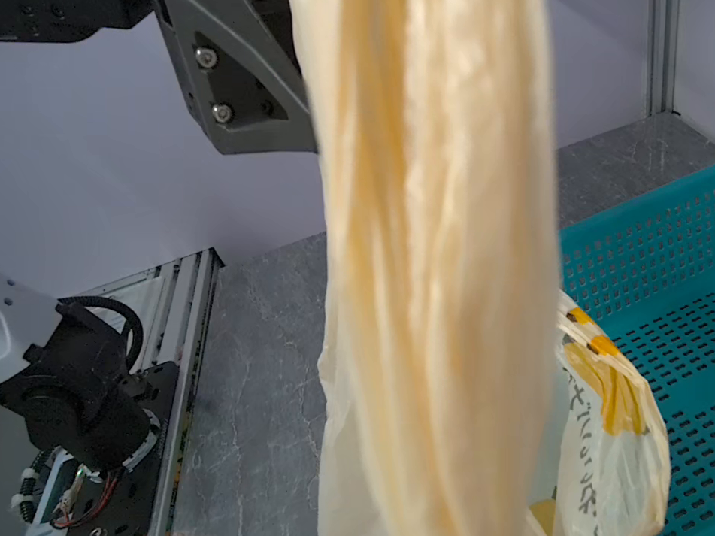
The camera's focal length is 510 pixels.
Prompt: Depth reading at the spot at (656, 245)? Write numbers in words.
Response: four hundred twenty-four millimetres

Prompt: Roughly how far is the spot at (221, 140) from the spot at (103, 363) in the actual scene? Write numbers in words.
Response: three hundred forty-one millimetres

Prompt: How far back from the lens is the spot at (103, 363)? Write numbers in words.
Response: four hundred ninety-seven millimetres

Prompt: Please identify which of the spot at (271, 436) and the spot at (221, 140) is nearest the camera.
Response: the spot at (221, 140)

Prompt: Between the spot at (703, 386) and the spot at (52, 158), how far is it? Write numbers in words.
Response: seven hundred eighty-three millimetres

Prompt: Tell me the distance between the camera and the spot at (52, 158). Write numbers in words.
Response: seven hundred forty-four millimetres

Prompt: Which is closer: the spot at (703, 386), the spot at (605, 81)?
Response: the spot at (703, 386)

